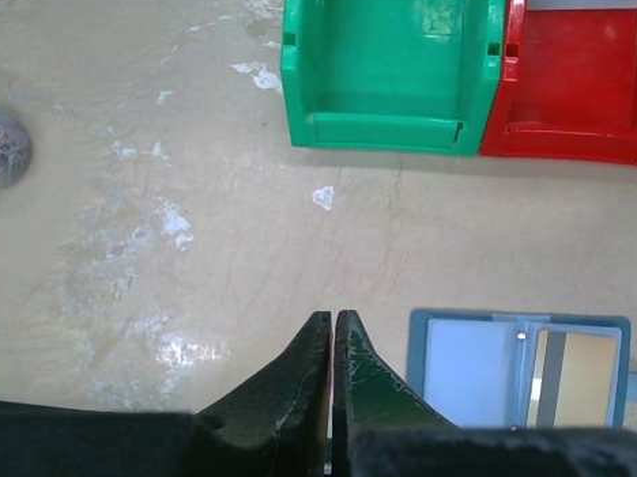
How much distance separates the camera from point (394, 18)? roughly 35.7 centimetres
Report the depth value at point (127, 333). roughly 40.4 centimetres
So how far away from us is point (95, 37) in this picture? roughly 38.1 centimetres
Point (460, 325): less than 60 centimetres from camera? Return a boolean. true
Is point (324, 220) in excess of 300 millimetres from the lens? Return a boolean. true
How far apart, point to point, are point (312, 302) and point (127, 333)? roughly 14.0 centimetres
